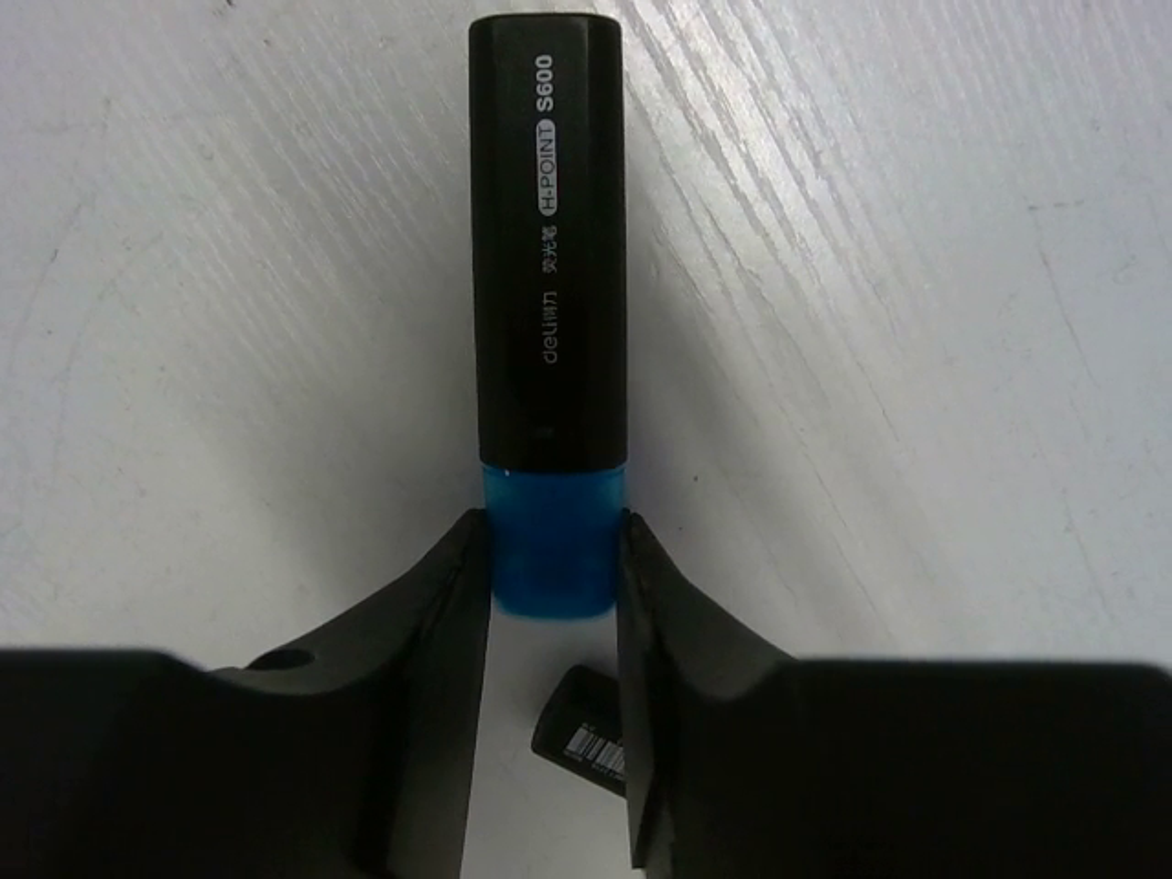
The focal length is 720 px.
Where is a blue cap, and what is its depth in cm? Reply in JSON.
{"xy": [555, 522], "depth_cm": 12.9}
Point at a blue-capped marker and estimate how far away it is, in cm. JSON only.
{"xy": [546, 72], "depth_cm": 10.8}
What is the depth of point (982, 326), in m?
0.134
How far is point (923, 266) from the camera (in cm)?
13.0
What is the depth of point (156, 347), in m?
0.137
